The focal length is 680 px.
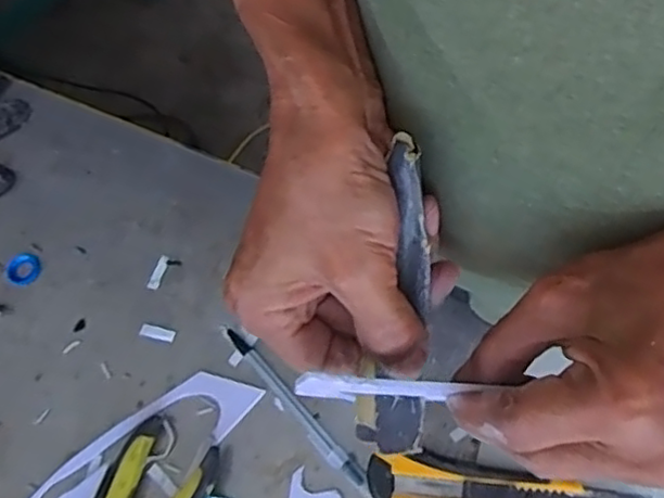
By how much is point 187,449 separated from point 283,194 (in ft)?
0.913

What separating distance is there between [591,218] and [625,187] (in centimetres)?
2.1

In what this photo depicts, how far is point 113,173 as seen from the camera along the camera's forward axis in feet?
1.868

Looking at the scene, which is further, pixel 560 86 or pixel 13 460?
pixel 13 460

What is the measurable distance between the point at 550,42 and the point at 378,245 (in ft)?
0.332

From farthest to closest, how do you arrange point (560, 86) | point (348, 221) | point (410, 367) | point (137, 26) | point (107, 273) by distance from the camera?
point (137, 26) → point (107, 273) → point (410, 367) → point (348, 221) → point (560, 86)

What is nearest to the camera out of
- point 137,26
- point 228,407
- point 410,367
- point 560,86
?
point 560,86

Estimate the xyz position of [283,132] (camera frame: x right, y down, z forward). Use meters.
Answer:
(-0.017, -0.047, 0.276)

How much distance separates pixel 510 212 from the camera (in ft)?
0.893

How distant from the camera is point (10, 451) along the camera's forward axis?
52.8 centimetres

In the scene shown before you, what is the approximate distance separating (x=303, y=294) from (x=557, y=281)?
0.103 metres

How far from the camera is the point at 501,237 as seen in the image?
0.928 ft

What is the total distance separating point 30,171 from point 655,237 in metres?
0.493

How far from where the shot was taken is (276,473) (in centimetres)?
47.8

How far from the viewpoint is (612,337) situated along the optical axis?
22.3 centimetres

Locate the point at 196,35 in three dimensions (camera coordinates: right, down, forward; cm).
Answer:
(-28.6, -48.2, 157.3)

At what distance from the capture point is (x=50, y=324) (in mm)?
547

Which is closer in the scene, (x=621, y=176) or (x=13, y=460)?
(x=621, y=176)

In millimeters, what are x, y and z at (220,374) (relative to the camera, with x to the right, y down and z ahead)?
(-69, 83, 504)

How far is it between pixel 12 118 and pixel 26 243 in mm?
110

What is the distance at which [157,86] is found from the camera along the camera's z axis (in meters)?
1.546

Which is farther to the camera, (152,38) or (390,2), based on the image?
(152,38)

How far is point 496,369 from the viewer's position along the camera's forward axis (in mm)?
273
